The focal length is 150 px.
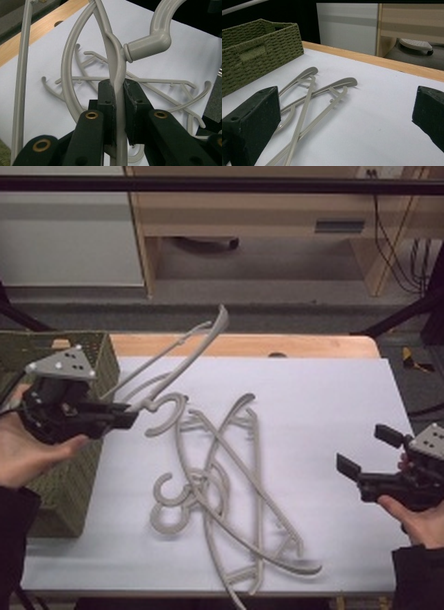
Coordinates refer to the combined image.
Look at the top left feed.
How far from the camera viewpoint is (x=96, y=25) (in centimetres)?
50.6

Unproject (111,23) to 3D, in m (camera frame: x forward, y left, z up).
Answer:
(0.518, 0.000, 0.204)

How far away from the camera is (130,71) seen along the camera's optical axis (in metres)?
0.42

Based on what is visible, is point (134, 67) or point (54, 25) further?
point (54, 25)

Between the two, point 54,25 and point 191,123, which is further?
point 54,25

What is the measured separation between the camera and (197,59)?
0.46 metres

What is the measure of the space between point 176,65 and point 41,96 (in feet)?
1.23

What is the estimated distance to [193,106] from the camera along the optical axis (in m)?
0.38

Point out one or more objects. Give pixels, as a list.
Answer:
- hanger [111,52]

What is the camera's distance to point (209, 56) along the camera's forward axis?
0.47 m

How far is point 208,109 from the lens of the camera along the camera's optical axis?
0.98 metres

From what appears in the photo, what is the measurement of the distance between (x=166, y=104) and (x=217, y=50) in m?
0.27

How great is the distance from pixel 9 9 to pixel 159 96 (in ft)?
5.62

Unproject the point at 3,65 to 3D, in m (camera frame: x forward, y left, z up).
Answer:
(0.390, 0.294, 0.048)

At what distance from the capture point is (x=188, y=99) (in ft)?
1.27

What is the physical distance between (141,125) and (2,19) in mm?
1751

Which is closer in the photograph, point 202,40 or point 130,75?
point 130,75

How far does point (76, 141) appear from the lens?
0.177 feet
